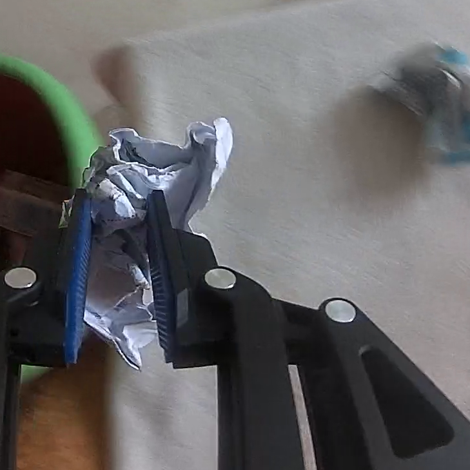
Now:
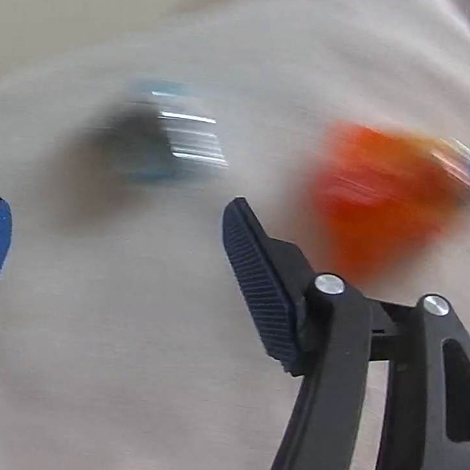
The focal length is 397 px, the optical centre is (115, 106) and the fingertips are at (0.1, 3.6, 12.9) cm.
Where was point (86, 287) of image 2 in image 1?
[377, 276]
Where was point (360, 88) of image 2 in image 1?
out of view
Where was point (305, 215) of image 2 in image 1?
out of view
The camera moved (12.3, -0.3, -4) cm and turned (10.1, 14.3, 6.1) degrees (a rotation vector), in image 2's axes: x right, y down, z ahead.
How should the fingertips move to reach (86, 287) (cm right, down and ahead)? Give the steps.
Match in image 1: (377, 276)
Lens distortion: too large to triangulate
Depth ≈ 22.3 cm
Right of the camera ≈ -1.8 cm
Down from the camera ≈ 11.0 cm
From the fingertips = (right, down, depth) - fingertips = (-1.8, 11.0, 22.3) - (0.1, 3.6, 12.9) = (-1.9, 7.4, 9.4) cm
Between the fingers? no
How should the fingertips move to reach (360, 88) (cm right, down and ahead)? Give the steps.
Match in image 1: out of view, so can't triangulate
Depth ≈ 26.7 cm
Right of the camera ≈ 19.1 cm
Down from the camera ≈ -1.4 cm
From the fingertips = (right, down, depth) - fingertips = (19.1, -1.4, 26.7) - (0.1, 3.6, 12.9) = (19.0, -5.0, 13.8) cm
Between the fingers? no
